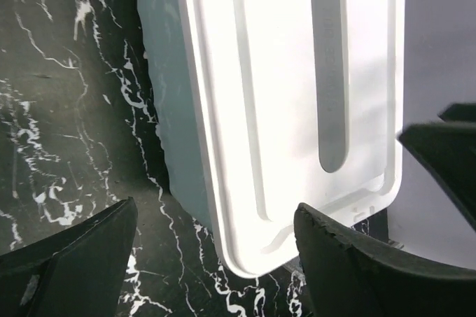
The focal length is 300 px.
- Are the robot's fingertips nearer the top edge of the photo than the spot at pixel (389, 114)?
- no
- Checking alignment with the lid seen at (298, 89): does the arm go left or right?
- right
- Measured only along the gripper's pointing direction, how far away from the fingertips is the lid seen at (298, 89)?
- 9.1 cm
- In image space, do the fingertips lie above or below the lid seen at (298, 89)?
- below
